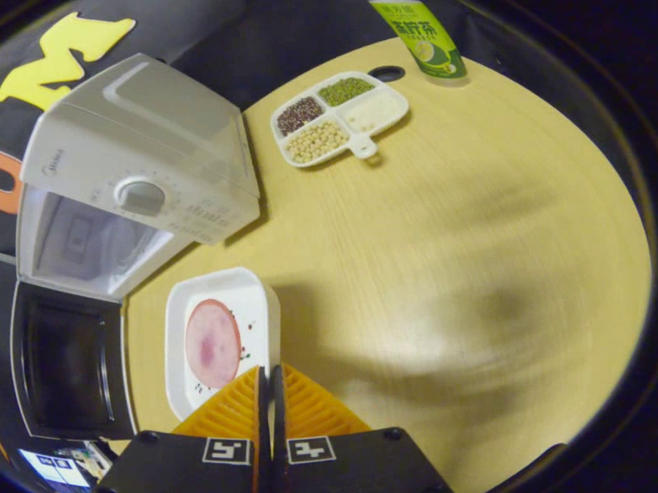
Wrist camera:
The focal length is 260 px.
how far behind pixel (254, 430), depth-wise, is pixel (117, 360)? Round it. around 24 centimetres
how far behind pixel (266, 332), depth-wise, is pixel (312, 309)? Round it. around 7 centimetres
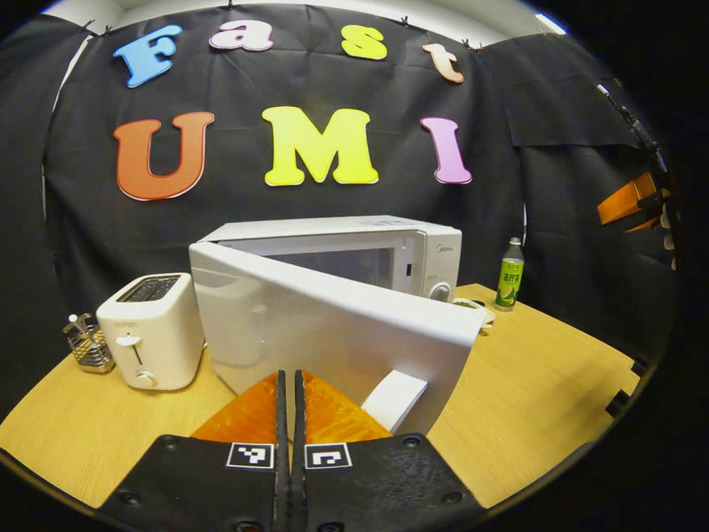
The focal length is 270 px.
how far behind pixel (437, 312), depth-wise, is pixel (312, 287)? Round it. around 3 centimetres
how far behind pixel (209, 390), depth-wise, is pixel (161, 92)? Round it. around 13 centimetres
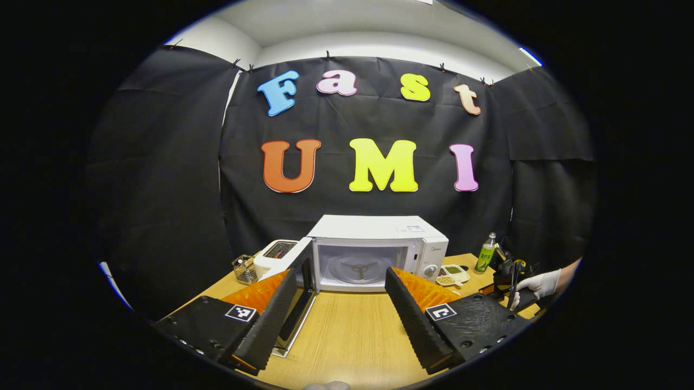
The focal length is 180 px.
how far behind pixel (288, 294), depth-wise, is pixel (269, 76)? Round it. around 59 centimetres
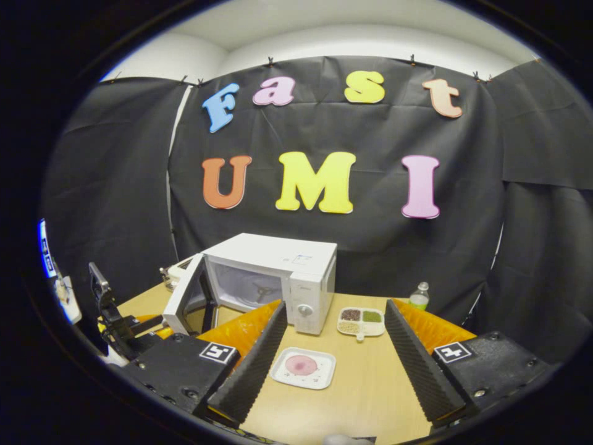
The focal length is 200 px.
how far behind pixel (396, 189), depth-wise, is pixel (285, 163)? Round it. around 14 centimetres
